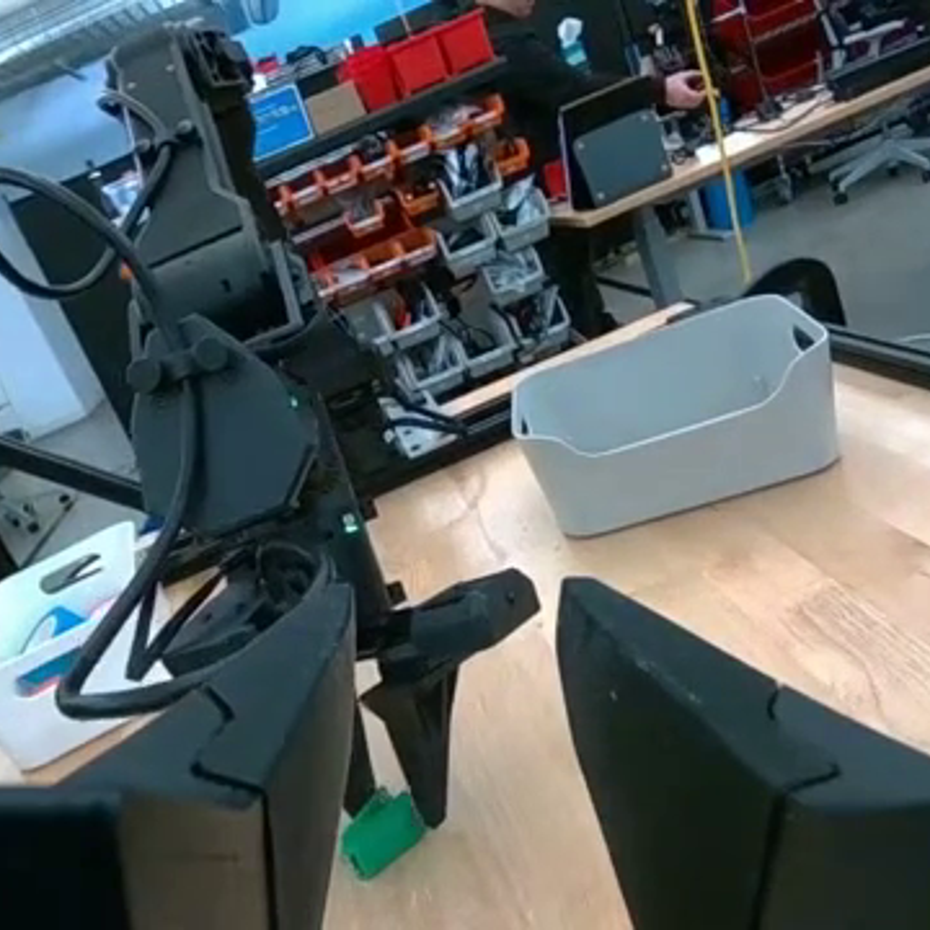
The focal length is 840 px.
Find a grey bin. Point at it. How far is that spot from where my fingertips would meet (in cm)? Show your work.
Where the fingertips would meet: pixel (455, 613), depth ~ 10.9 cm
Grey bin: pixel (740, 417), depth ~ 49.1 cm
Forward = object depth - fingertip depth = 49.1 - 10.9 = 38.2 cm
Right of the fingertips ~ 20.5 cm
Down from the fingertips ~ -5.0 cm
Distance = sqrt(forward**2 + right**2 + down**2) = sqrt(38.2**2 + 20.5**2 + (-5.0)**2) = 43.6 cm
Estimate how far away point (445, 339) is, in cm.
235.0
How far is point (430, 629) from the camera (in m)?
0.333
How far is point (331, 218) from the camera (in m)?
2.313
